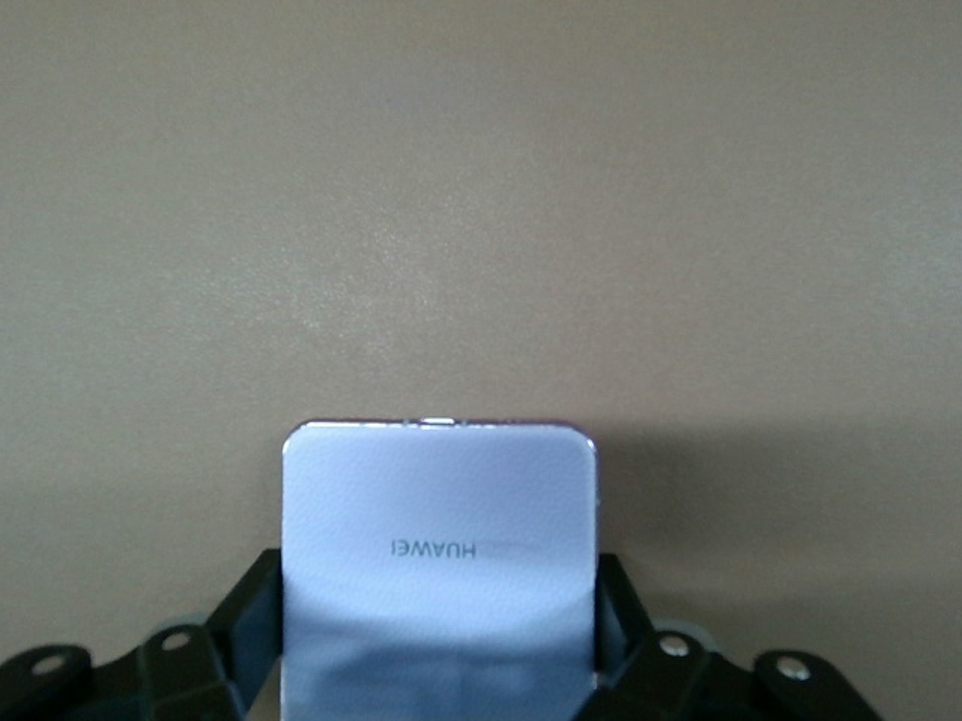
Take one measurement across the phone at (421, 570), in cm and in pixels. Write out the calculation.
Real size ≈ 7.2 cm
Edges: (283, 570), (595, 570)
Size in pixels = 595 - 283 = 312 px
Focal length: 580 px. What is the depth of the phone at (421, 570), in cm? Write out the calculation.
Depth = focal length · real size / size in pixels = 580 · 7.2 / 312 = 13.4 cm
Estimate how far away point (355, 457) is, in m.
0.135
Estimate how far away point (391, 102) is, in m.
0.158
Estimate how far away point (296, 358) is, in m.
0.155
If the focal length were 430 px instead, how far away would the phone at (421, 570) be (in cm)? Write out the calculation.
Depth = focal length · real size / size in pixels = 430 · 7.2 / 312 = 9.9 cm
